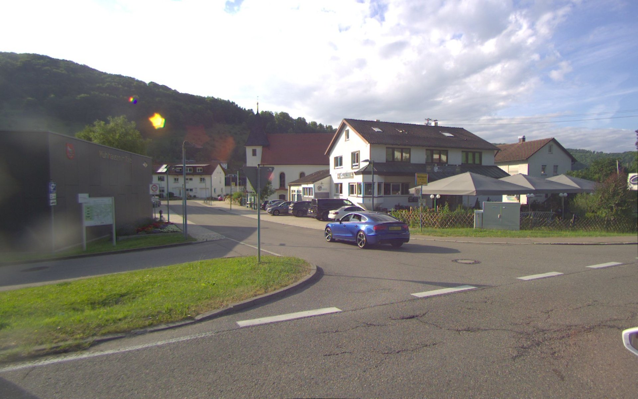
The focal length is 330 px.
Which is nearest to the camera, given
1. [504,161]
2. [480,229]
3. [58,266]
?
[58,266]

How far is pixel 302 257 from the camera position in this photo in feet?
29.4

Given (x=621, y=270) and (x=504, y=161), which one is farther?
(x=504, y=161)

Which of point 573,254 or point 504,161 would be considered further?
point 504,161

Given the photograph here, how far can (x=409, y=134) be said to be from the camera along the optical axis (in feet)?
114

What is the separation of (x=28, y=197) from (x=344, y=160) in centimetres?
2685

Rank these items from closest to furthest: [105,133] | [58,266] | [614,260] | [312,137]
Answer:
1. [614,260]
2. [58,266]
3. [105,133]
4. [312,137]

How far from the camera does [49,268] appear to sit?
1112 cm

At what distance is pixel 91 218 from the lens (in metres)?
15.4

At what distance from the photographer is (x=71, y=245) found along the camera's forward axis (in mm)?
17276

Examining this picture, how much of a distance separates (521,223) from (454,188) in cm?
438

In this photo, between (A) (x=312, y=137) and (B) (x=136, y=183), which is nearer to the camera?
(B) (x=136, y=183)

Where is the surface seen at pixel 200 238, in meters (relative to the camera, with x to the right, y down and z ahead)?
(-6.01, 1.75, 16.25)

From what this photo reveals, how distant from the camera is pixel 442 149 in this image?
35.3 m

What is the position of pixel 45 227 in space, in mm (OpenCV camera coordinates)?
(-13558, 1225, 16048)

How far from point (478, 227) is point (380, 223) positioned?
862 cm

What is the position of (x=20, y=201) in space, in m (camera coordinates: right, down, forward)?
(-14.47, -0.02, 15.74)

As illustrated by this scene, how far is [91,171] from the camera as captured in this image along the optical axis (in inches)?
784

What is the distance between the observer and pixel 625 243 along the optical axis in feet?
40.5

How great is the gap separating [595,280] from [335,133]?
33.4 m

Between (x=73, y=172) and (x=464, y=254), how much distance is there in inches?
787

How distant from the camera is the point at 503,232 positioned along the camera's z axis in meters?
15.6

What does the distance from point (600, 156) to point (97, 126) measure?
228 ft
